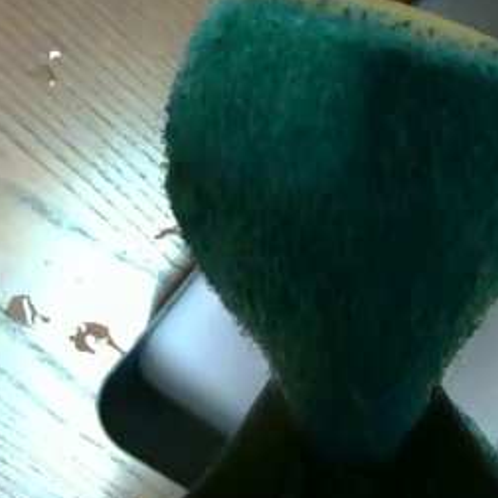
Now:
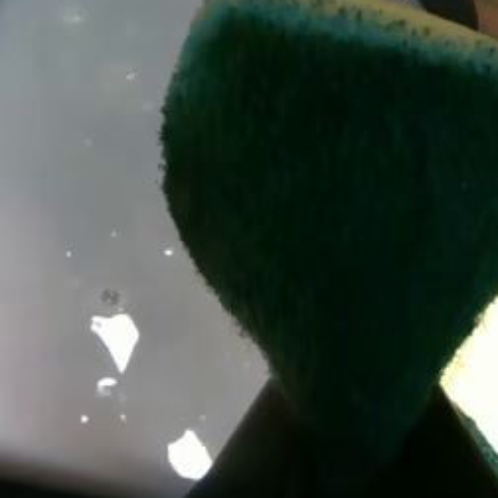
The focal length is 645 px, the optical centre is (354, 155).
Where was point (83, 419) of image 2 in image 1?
hidden
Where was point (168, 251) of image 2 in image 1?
hidden
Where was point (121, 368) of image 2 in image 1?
hidden
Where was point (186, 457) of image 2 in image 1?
hidden
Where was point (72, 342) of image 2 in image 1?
hidden
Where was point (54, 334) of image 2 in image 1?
hidden
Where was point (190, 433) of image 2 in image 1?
hidden
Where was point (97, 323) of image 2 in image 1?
hidden
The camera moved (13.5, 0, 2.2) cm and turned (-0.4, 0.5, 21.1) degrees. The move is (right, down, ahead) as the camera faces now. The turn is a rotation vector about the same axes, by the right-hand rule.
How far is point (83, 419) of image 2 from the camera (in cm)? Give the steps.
Match in image 1: hidden, so can't triangulate
Depth by eye ≈ 28.1 cm
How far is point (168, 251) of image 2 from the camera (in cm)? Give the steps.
Match in image 1: hidden, so can't triangulate
Depth by eye ≈ 27.5 cm
